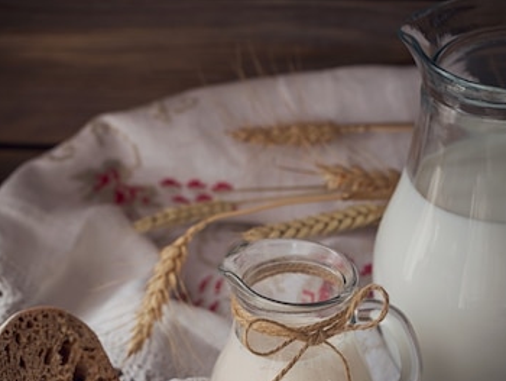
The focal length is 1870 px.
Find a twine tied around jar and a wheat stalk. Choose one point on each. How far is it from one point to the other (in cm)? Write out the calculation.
Twine tied around jar: pixel (307, 341), depth ≈ 86.1 cm
Wheat stalk: pixel (179, 246), depth ≈ 99.9 cm
Gap in the image plane ≈ 7.9 cm
Depth gap = 99.9 − 86.1 = 13.8 cm
Total distance = √(gap in the image plane² + depth gap²) = √(7.9² + 13.8²) = 15.9 cm
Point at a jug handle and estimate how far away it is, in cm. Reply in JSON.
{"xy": [398, 357], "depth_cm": 91.2}
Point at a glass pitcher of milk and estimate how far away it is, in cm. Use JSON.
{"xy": [302, 362], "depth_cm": 87.6}
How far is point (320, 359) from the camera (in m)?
0.878
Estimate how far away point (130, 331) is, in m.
0.987
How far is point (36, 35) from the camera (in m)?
1.169
